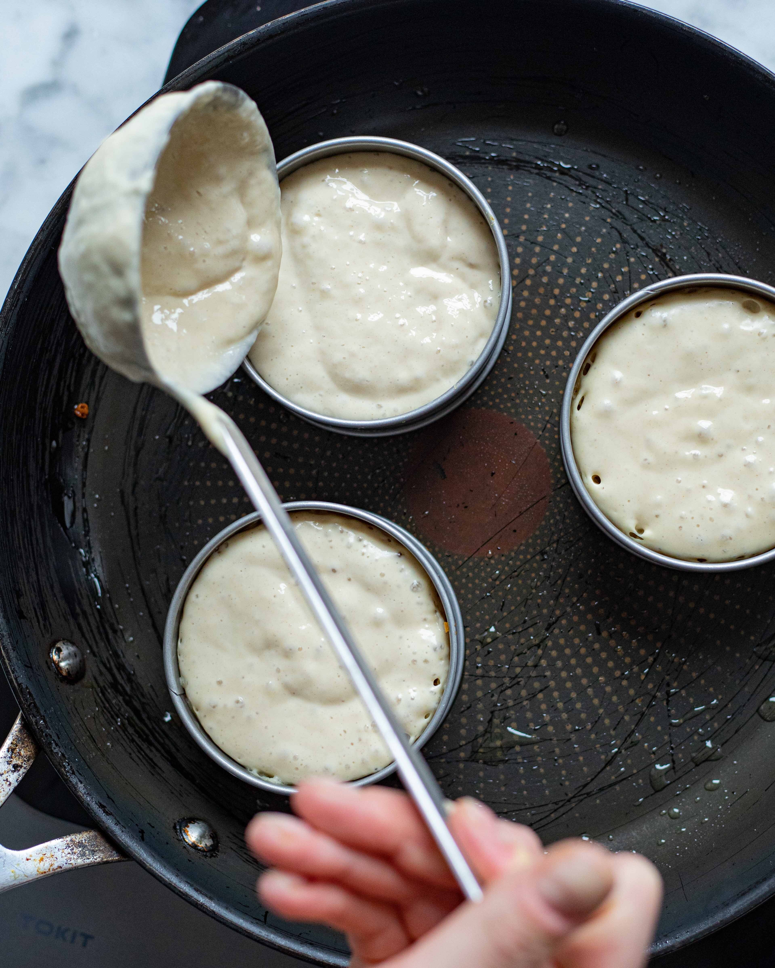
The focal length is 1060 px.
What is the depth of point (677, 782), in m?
0.371
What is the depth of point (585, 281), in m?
0.372
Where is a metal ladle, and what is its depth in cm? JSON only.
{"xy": [328, 622], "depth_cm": 27.3}
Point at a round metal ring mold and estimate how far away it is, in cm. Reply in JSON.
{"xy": [498, 327], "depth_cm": 34.4}
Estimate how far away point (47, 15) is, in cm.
43.7
